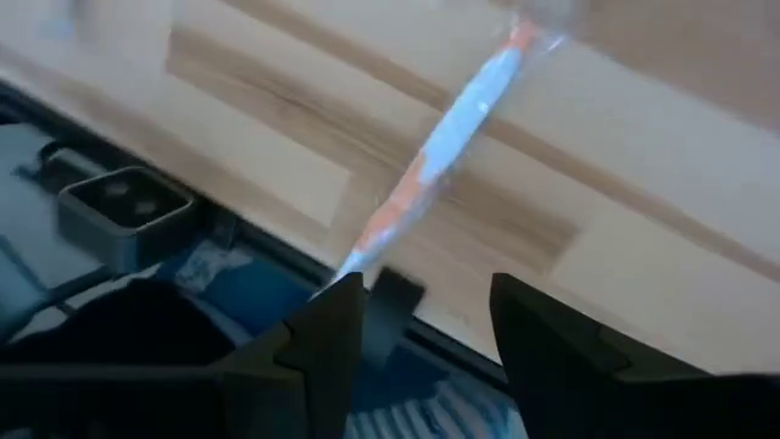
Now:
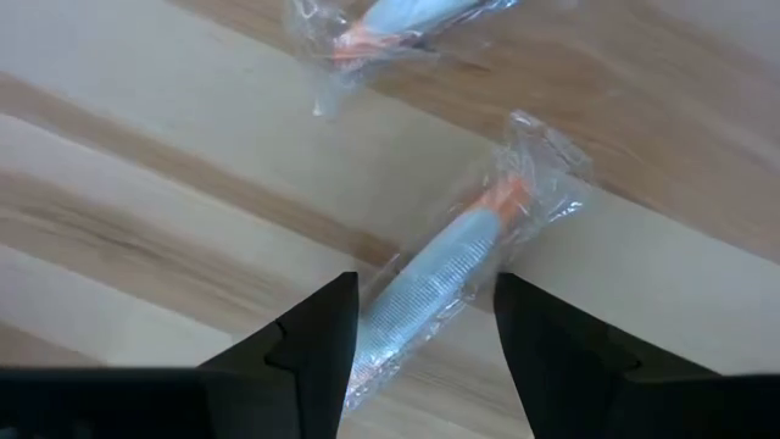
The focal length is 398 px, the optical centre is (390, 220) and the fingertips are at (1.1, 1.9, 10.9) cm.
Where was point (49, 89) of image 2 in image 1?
out of view
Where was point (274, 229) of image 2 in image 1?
[386, 88]
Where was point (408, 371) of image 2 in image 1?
[448, 195]
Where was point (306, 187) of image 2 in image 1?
[414, 51]
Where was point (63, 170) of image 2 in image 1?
[269, 50]
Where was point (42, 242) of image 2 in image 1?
[245, 98]
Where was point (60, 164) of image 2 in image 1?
[269, 46]
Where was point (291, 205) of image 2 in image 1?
[400, 70]
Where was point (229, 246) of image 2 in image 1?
[358, 102]
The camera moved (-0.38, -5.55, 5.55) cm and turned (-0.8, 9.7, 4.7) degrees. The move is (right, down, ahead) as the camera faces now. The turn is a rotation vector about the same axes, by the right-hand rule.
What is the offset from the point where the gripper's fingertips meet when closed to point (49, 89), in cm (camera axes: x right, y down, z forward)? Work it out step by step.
In image 1: out of view, so can't triangulate
Depth ≈ 9.1 cm
Right of the camera = (x - centre x) × depth / focal length = (49 - 390) × 9.1 / 398 = -7.8 cm
Down from the camera = (y - centre y) × depth / focal length = (89 - 220) × 9.1 / 398 = -3.0 cm
Offset = (right, down, depth) - fingertips = (-7.8, -3.0, 9.1) - (1.1, 1.9, 10.9) = (-8.9, -4.9, -1.8) cm
Between the fingers? no
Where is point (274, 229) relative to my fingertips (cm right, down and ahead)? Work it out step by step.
In image 1: (386, 88)
Lens distortion: small
With the camera's turn undone = (386, 88) rotated by (0.8, -9.7, -4.7) degrees = (306, 83)
Disparity in y = 83 - 229 = -146 px
Pixels from centre = 83 - 220 = -137 px
Depth = (focal length × move down - pixels from centre × move ahead) / disparity = (398 × (-5.55) - (-137) × 5.55) / (-146) = (-2208.9 - (-760.35)) / (-146) = -1448.55 / (-146) = 9.9 cm
Right of the camera = (x - centre x) × depth / focal length = (274 - 390) × 9.9 / 398 = -2.9 cm
Down from the camera = (y - centre y) × depth / focal length = (229 - 220) × 9.9 / 398 = 0.2 cm
Offset = (right, down, depth) - fingertips = (-2.9, 0.2, 9.9) - (1.1, 1.9, 10.9) = (-4.0, -1.7, -1.0) cm
Between the fingers? no
